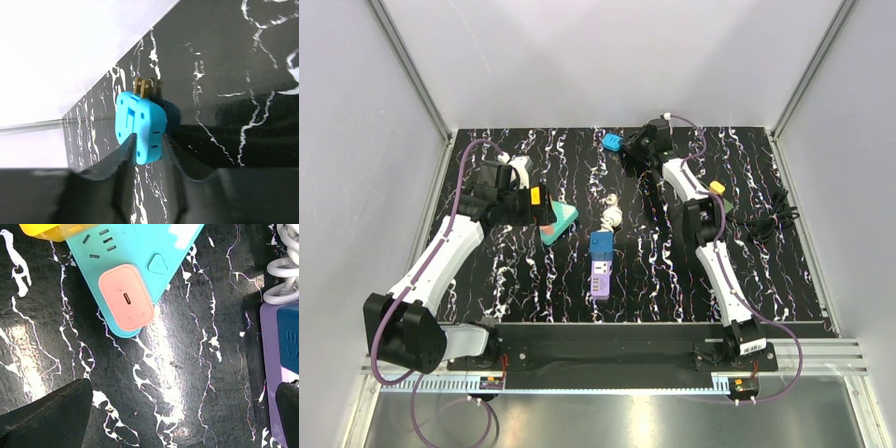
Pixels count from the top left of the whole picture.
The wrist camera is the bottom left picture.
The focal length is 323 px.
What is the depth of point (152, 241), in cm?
24.6
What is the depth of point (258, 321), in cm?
33.3
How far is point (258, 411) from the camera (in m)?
0.352
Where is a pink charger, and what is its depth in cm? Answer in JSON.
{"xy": [125, 296], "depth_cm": 21.3}
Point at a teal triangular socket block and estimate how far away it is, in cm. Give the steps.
Pixel: (146, 237)
Edges: (94, 227), (177, 269)
Size in the image = √((177 - 94)² + (269 - 227)²) = 93 px
Physical size ≈ 6.9 cm
Depth = focal length · physical size / size in the image = 323 · 6.9 / 93 = 24.0 cm
